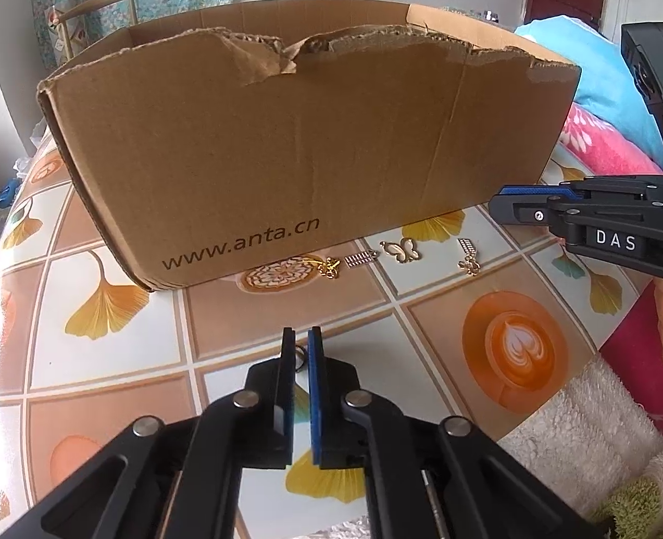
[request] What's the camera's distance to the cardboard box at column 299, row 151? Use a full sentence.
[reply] From the lens, the cardboard box at column 299, row 151 is about 4.5 inches away.
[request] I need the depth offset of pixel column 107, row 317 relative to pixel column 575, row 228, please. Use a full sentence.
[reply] The distance from the camera to pixel column 107, row 317 exceeds that to pixel column 575, row 228 by 0.9 inches.
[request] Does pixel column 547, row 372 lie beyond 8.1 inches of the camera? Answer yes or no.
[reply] No.
